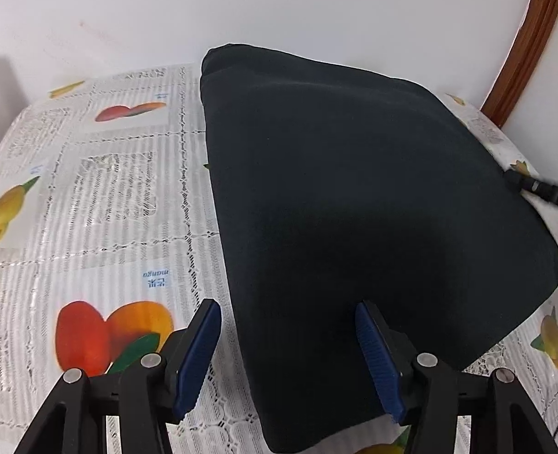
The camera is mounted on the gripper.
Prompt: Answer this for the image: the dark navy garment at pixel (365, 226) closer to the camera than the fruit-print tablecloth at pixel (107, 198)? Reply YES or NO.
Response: YES

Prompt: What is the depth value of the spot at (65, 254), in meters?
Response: approx. 0.169 meters

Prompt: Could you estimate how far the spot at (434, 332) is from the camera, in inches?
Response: approx. 5.0 inches

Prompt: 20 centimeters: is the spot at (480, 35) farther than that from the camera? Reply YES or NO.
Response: YES

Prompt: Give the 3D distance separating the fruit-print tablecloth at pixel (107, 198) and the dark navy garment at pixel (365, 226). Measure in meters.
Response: approx. 0.200 meters

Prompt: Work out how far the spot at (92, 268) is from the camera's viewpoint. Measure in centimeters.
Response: approx. 16.8 centimeters

